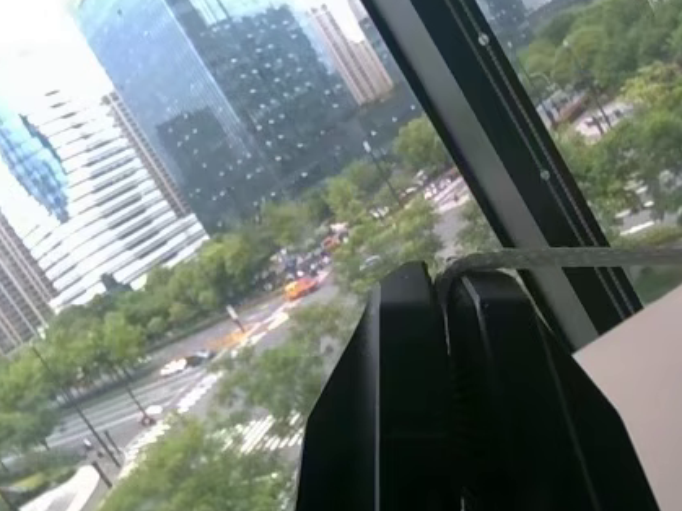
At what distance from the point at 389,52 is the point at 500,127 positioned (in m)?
0.197

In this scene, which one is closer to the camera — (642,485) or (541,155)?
(642,485)

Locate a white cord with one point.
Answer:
(619,256)

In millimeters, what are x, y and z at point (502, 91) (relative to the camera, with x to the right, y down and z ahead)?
(233, -237, 913)

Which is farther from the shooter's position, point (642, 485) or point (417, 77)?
point (417, 77)

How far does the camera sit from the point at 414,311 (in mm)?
77

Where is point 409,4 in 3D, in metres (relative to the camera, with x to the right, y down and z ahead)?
(0.096, -0.353, 0.883)

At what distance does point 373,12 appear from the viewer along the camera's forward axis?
917 mm

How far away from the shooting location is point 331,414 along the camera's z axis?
70 mm

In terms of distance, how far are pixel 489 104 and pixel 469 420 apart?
89.1cm

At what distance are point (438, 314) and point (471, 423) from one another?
1.4 centimetres

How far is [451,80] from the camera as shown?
90.4 cm

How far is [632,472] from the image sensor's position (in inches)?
2.46

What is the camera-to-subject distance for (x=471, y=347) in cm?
7.6

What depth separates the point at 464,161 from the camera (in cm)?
96.8

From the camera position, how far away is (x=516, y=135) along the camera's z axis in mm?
920

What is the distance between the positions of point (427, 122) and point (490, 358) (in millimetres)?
923
